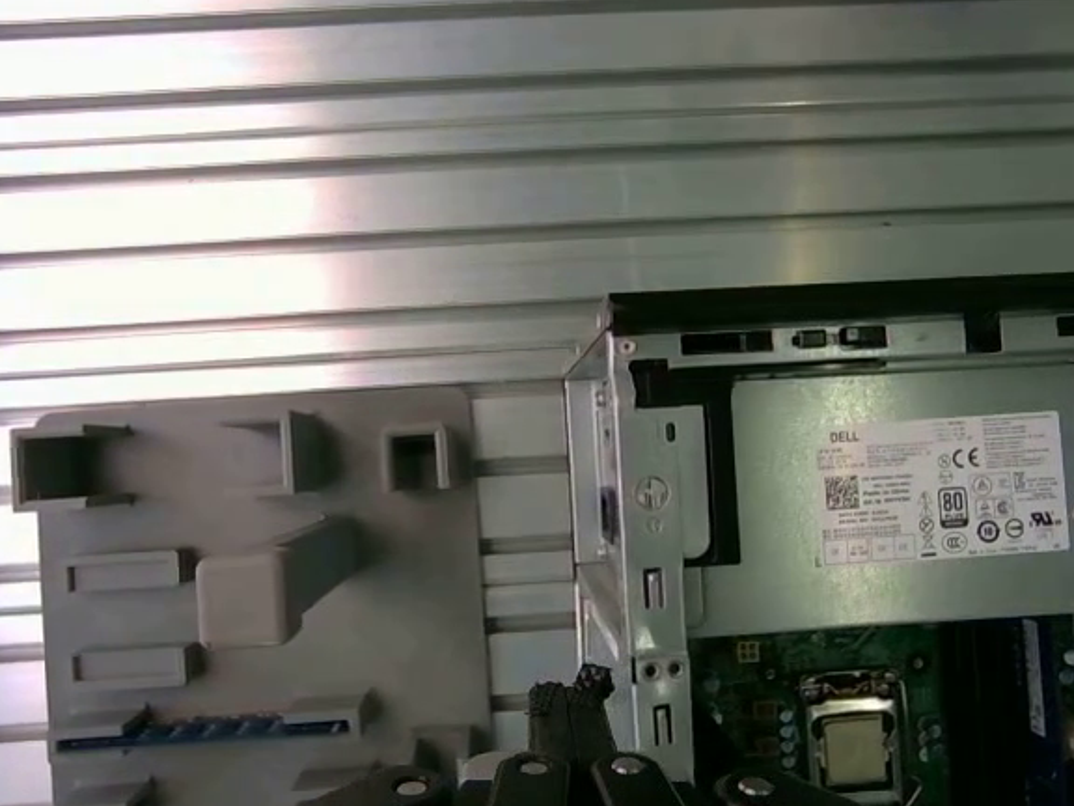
Report the longest visible dimension of the white sticker located at (x=946, y=487). -> It's about 7.6 centimetres long.
How far away from the viewer does the white sticker located at (x=946, y=487) sit? -> Close to 22.2 centimetres.
I'm curious how wide the white sticker located at (x=946, y=487) is. -> Around 4.2 centimetres, I'd say.
